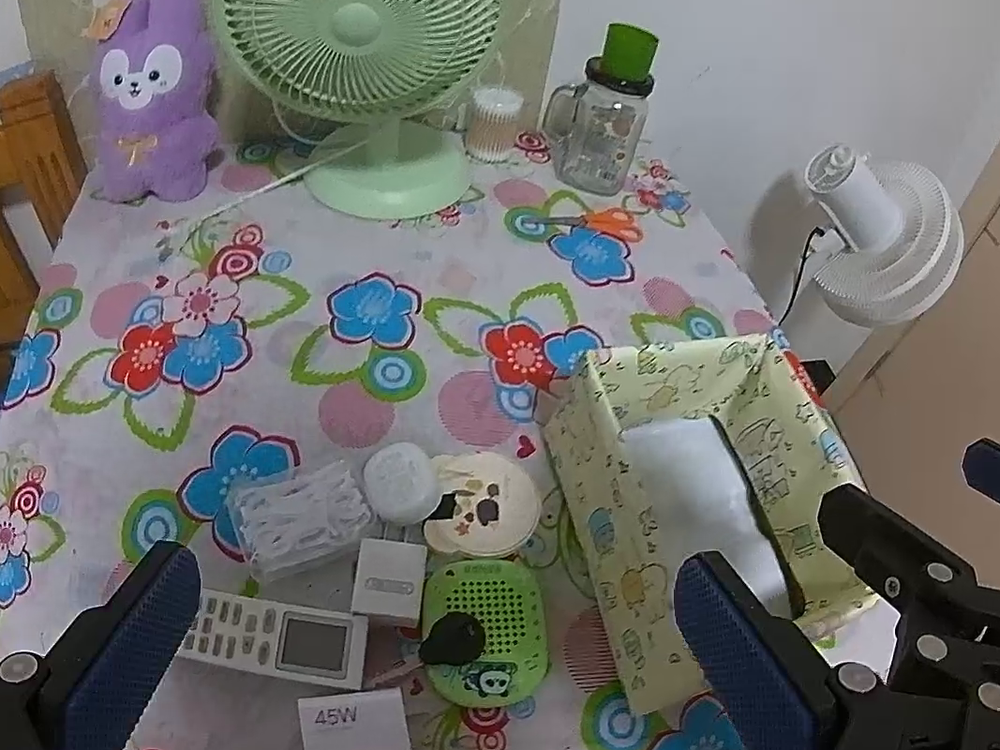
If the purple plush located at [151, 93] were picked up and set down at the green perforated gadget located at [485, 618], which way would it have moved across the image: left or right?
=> right
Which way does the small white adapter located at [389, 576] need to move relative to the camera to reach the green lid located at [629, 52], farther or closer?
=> farther
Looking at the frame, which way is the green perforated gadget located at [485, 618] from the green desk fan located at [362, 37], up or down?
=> down
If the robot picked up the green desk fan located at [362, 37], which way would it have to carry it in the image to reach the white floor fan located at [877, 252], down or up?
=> down
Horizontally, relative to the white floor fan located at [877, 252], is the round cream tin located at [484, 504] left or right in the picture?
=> left
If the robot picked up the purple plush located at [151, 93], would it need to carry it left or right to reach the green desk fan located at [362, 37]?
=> right
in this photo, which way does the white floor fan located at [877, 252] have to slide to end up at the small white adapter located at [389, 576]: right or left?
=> left
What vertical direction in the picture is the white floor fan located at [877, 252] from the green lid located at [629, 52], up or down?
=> down
